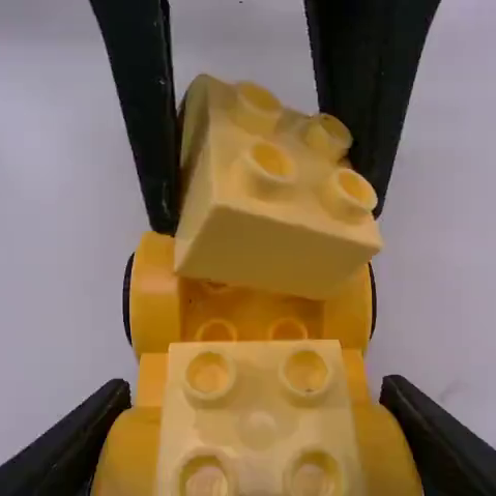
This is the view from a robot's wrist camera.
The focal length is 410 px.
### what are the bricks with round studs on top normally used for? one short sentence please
they're toy bricks for snapping together to build things.

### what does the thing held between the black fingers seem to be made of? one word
plastic

### Would you say the end effector should go up or down, in its camera view, to point directly at the yellow block at (276, 251)?
Up.

### teleop check: sideways distance from claw to the yellow block at (276, 251)?
About 3 millimetres right.

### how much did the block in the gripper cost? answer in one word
unknown

